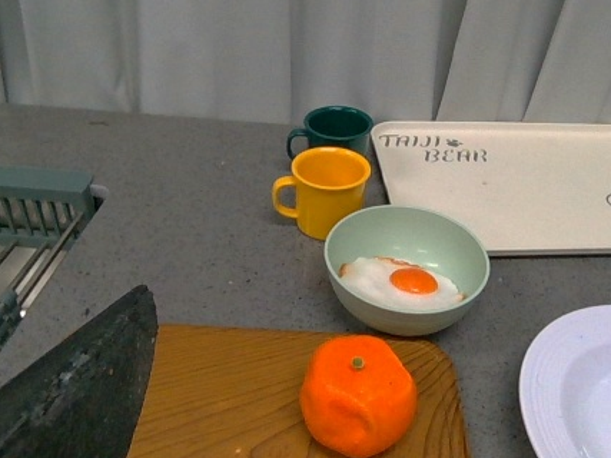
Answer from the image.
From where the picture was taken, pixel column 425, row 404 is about 40 centimetres away.
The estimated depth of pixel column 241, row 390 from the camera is 41 centimetres.
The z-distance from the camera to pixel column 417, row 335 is 46 centimetres.
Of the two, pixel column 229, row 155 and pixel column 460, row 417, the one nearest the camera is pixel column 460, row 417.
